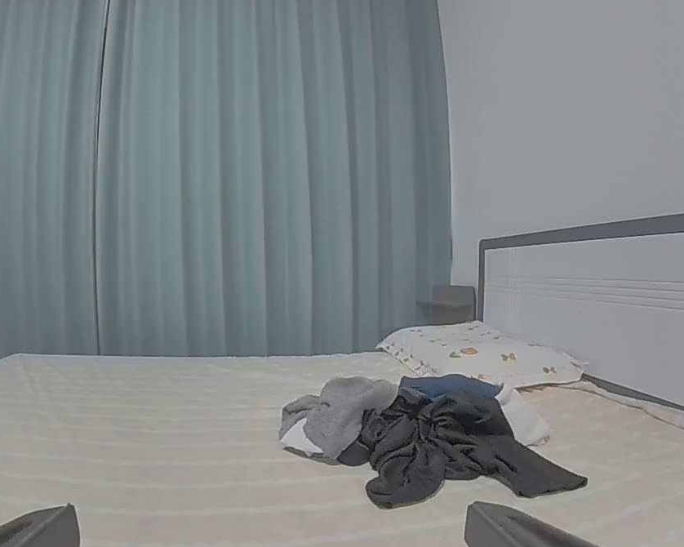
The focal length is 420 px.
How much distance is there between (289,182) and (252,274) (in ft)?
1.484

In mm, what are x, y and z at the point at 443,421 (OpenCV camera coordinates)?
(191, 266, 748)

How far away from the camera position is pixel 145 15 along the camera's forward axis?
1.746 meters

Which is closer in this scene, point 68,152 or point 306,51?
point 68,152

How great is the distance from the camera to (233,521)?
478mm

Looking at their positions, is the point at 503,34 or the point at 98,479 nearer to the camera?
the point at 98,479

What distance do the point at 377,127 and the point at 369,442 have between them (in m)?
1.666

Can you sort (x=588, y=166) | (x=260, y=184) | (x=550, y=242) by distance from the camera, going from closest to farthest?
1. (x=588, y=166)
2. (x=550, y=242)
3. (x=260, y=184)

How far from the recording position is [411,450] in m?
0.665

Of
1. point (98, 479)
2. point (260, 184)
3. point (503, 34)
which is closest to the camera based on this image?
point (98, 479)

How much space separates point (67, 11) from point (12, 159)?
0.805m

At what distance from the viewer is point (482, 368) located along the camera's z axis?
111.7cm

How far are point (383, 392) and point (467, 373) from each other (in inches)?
17.63

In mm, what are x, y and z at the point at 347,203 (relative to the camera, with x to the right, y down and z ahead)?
(27, -324, 1974)

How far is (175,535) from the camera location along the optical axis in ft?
1.416

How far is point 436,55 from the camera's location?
209.5 cm

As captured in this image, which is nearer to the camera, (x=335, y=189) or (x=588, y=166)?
(x=588, y=166)

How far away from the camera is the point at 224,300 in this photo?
1838 mm

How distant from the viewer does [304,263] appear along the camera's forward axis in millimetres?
1923

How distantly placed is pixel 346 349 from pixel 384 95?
1.245 m

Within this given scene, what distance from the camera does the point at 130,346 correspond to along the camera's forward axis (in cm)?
173.3

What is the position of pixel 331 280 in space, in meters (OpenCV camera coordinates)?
(-0.046, 0.031, 1.958)

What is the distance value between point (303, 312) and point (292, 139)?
0.798m
